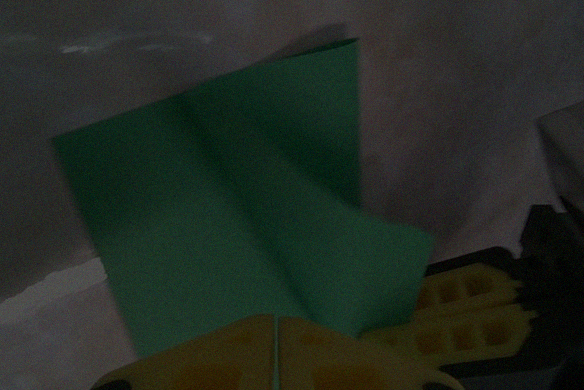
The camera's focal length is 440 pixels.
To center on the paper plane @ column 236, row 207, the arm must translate left.
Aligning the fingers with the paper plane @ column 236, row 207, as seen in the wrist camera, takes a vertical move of 7 mm up.
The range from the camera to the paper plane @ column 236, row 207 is 130 mm.
